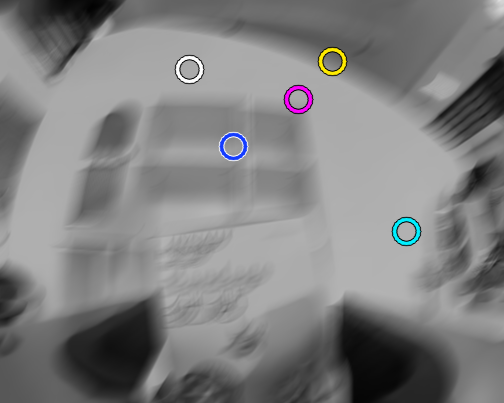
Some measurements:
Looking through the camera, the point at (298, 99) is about 118 centimeters away.
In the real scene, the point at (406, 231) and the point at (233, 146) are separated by 114 centimeters, point to point.
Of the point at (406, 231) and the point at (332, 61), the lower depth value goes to the point at (406, 231).
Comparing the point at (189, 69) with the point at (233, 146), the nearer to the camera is the point at (233, 146).
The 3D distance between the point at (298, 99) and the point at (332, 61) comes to 405 centimeters.
